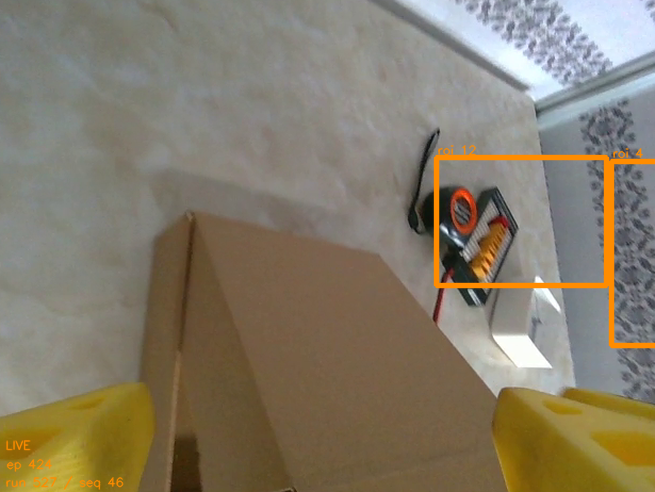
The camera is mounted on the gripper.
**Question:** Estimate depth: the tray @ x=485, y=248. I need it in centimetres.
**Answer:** 46.5

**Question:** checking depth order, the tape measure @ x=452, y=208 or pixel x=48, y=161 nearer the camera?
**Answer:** pixel x=48, y=161

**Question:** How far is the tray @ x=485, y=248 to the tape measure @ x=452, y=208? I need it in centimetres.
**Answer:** 8.8

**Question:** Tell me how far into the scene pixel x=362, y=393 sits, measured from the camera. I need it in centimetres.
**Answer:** 17.7

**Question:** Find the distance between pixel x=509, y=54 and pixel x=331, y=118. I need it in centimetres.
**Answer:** 36.9

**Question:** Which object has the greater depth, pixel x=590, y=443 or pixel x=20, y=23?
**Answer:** pixel x=20, y=23

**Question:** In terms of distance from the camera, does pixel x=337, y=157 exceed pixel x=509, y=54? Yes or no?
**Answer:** no

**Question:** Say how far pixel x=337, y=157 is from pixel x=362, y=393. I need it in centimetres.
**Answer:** 23.8

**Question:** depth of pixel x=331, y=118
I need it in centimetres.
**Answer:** 37.4

